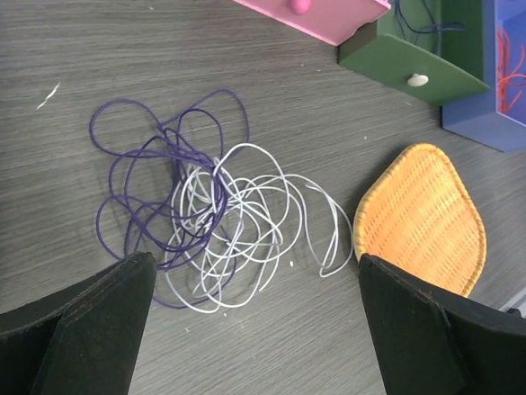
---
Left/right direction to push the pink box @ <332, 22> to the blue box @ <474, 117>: right.
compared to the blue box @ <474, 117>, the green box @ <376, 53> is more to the left in this shot.
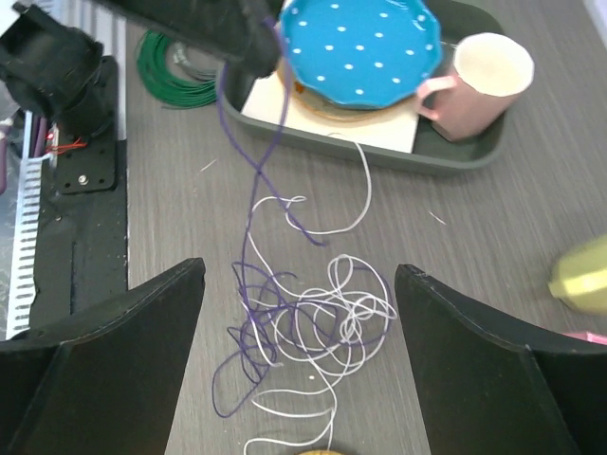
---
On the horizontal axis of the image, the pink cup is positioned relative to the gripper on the right.
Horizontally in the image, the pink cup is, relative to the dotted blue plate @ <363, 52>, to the right.
